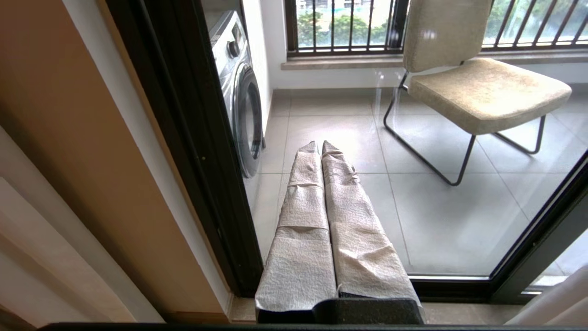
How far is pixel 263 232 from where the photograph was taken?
4.638ft

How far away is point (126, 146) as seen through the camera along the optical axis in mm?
556

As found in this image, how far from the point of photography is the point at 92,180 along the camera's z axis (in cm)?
62.0

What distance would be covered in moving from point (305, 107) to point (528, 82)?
124.1cm

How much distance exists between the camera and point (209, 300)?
1003mm

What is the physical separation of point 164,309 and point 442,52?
5.893ft

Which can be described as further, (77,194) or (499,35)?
(499,35)

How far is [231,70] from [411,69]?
1.038 meters

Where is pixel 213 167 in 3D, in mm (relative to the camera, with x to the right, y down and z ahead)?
(-215, -20, 771)

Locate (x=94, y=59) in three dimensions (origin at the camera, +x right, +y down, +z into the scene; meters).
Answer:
(-0.308, -0.178, 0.451)

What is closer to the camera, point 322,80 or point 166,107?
point 166,107

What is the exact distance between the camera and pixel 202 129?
0.690 meters

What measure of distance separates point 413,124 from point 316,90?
2.319ft

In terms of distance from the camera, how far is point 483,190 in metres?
1.526

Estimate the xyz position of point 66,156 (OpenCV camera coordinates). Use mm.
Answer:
(-447, -39, 576)

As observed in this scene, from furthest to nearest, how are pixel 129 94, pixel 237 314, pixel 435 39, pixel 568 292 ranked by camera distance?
pixel 435 39
pixel 237 314
pixel 568 292
pixel 129 94

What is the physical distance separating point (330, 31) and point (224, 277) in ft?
5.610

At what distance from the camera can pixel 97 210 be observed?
68.5 centimetres

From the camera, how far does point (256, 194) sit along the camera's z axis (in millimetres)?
1530

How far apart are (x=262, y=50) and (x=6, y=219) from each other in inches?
62.28

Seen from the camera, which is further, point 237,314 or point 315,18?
point 315,18

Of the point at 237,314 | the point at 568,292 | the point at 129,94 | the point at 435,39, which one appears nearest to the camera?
the point at 129,94

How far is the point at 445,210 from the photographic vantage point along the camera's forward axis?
1456mm
